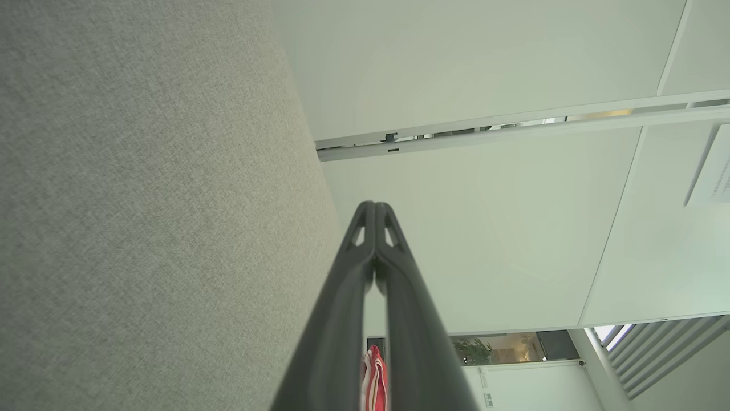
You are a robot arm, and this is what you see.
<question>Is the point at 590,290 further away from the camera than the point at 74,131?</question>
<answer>yes</answer>
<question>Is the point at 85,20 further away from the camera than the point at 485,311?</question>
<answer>no</answer>
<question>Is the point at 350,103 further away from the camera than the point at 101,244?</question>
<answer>yes</answer>
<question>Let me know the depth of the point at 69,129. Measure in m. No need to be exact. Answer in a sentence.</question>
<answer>The point at 69,129 sits about 0.13 m away.</answer>
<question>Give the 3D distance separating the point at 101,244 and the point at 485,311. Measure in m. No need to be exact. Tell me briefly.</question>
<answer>About 1.42 m.</answer>
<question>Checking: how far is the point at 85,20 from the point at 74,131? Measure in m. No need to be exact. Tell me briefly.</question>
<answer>0.06 m</answer>
